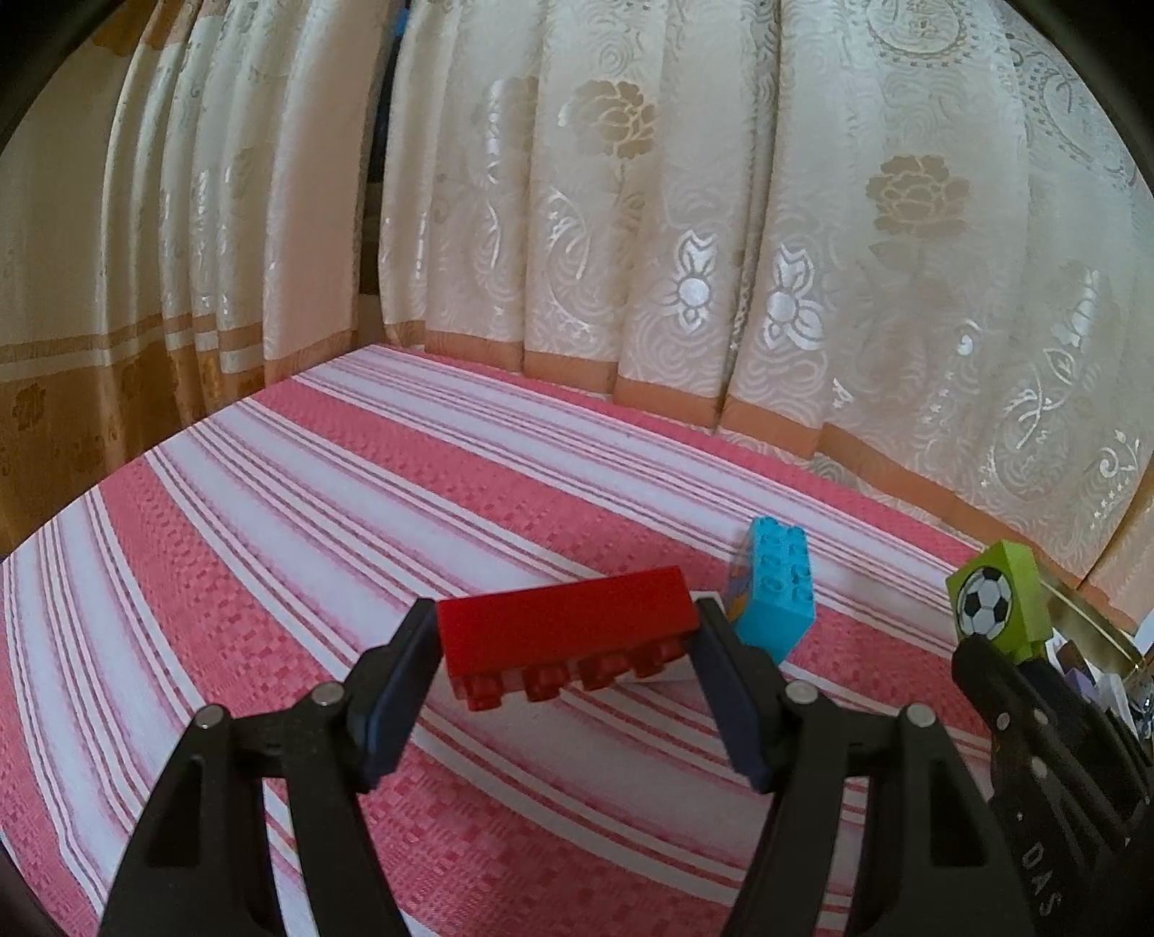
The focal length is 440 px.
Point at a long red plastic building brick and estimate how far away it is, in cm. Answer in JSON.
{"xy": [595, 629], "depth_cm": 9.9}
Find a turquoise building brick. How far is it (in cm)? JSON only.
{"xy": [771, 610], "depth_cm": 16.4}
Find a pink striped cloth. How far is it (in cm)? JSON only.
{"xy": [234, 567], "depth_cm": 18.0}
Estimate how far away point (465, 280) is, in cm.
38.8
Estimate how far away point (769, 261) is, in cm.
26.5
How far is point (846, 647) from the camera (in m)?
0.19
